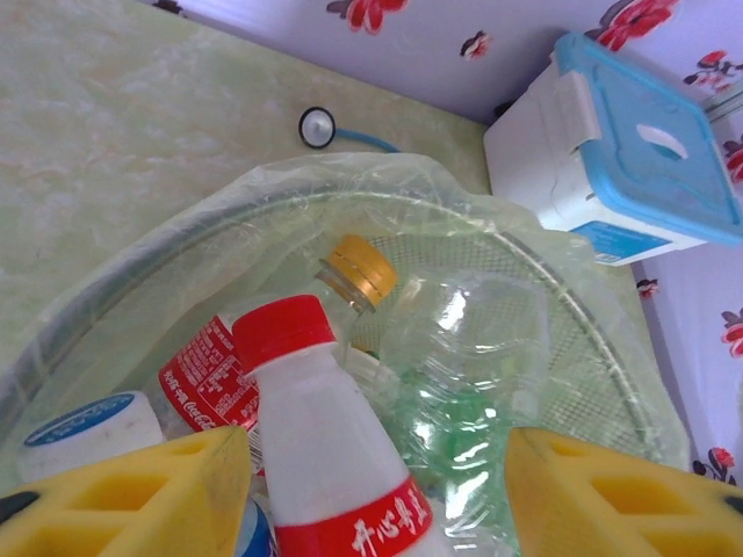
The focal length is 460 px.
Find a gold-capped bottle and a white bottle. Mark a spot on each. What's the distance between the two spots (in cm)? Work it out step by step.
Gold-capped bottle: pixel (360, 269), depth ≈ 18.7 cm
White bottle: pixel (314, 429), depth ≈ 12.8 cm
Difference in the image plane ≈ 4.7 cm
Depth difference = 18.7 - 12.8 = 5.9 cm
Straight-line distance = √(difference in the image plane² + depth difference²) = √(4.7² + 5.9²) = 7.5 cm
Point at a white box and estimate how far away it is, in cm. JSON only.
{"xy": [627, 151], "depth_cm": 52.3}
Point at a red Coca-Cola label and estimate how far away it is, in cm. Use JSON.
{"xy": [209, 377], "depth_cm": 16.0}
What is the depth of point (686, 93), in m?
0.719
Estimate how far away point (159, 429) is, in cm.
12.1
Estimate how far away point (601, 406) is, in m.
0.217
